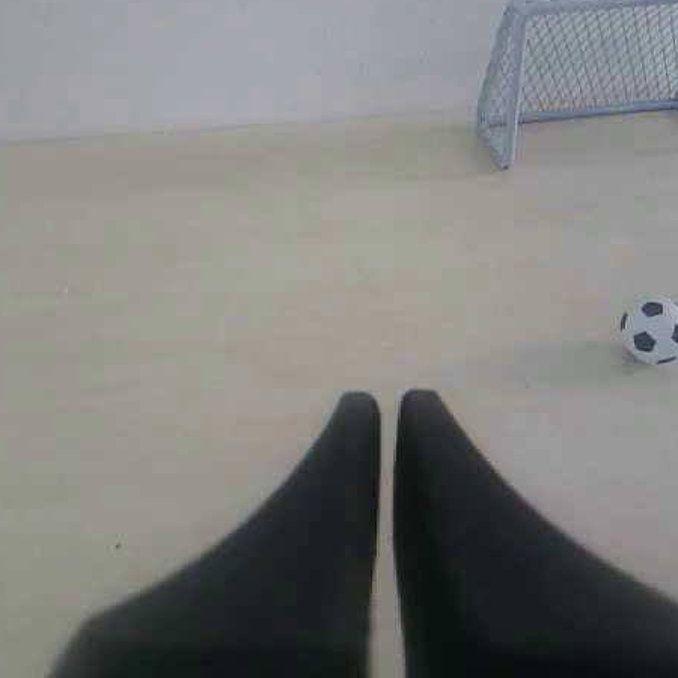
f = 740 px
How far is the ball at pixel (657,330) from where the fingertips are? 11.3 inches.
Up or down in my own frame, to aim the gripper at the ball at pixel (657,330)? Down.
